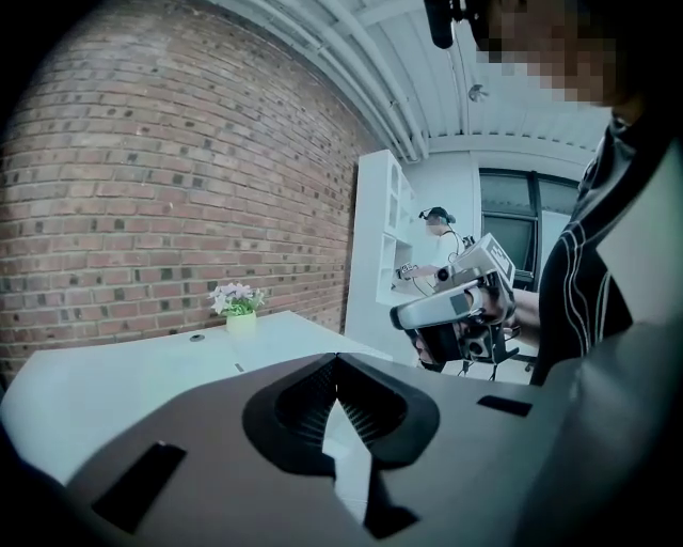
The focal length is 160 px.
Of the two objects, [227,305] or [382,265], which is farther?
[382,265]

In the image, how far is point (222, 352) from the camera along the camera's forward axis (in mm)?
422

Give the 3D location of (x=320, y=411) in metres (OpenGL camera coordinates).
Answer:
(-0.012, -0.089, -0.085)

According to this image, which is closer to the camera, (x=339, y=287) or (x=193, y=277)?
(x=193, y=277)

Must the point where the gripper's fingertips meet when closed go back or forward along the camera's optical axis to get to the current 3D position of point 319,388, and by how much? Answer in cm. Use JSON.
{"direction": "back", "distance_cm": 2.2}

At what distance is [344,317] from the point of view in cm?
142.9

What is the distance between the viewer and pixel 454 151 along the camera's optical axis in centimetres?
170.1

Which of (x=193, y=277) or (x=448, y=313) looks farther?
(x=193, y=277)

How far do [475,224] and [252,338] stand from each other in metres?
2.568

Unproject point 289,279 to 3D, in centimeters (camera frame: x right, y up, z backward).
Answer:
(-27.9, -3.3, -89.6)

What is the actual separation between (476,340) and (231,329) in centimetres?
70.3

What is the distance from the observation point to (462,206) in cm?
175.6

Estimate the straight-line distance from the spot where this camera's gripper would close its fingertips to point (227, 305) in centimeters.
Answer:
56.1

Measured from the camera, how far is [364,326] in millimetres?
1205

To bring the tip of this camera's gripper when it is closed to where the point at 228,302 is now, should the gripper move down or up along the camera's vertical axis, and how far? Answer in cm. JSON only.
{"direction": "down", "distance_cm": 5.1}

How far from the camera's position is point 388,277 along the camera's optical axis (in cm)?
133.0

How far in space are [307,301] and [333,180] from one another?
88.1 cm

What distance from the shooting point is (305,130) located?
798 mm

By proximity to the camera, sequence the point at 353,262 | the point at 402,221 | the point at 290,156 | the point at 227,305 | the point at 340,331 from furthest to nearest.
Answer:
1. the point at 402,221
2. the point at 340,331
3. the point at 353,262
4. the point at 290,156
5. the point at 227,305

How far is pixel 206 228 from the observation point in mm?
520

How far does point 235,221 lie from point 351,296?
0.957 meters

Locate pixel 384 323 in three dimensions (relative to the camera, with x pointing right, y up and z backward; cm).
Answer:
(32.9, -35.4, -110.0)

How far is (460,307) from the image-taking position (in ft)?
0.438

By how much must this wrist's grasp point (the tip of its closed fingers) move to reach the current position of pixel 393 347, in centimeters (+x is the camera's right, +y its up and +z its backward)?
(38.0, -47.4, -94.4)

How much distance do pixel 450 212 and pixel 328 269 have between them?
1906mm

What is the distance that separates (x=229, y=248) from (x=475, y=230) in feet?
8.345

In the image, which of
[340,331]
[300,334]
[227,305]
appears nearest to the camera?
[227,305]
